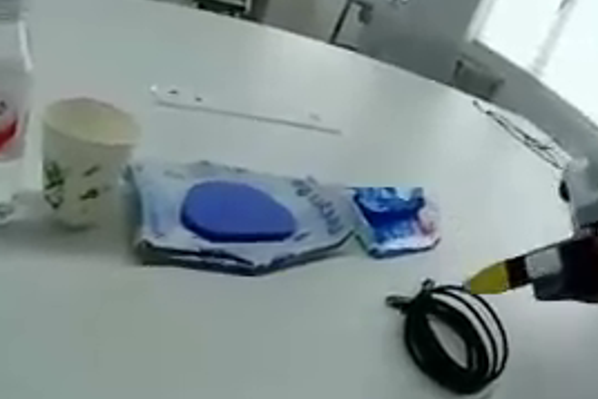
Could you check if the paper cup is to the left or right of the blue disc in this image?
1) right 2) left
2
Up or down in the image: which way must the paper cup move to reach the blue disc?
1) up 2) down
2
